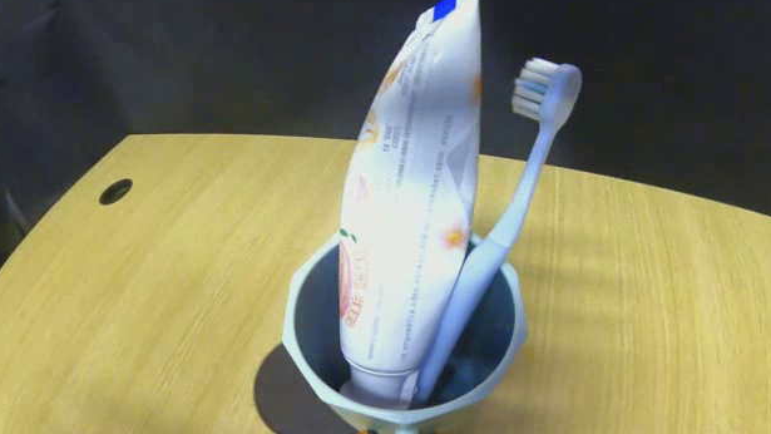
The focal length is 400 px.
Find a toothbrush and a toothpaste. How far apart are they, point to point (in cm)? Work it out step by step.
Toothbrush: at (547, 82), depth ≈ 9.2 cm
Toothpaste: at (413, 163), depth ≈ 10.1 cm
Gap across the image ≈ 4.4 cm
Depth gap = 10.1 - 9.2 = 0.9 cm
Straight-line distance = √(gap across the image² + depth gap²) = √(4.4² + 0.9²) = 4.5 cm
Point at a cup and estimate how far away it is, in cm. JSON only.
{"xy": [497, 330], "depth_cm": 13.2}
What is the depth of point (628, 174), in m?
0.31
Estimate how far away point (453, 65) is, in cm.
9.0
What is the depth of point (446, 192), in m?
0.10
